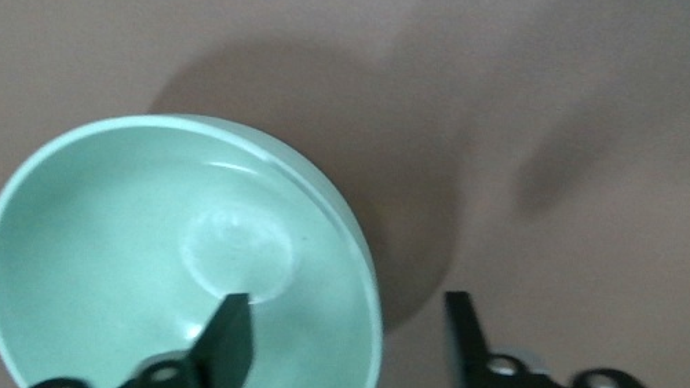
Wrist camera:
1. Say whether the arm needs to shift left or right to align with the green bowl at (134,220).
Going by the photo, left.
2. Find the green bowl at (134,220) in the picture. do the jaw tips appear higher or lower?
The jaw tips are lower in the picture.
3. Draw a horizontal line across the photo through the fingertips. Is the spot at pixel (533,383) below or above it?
In the photo, the spot at pixel (533,383) is below the fingertips.
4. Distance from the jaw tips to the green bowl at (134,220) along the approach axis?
Around 0.030 metres forward.
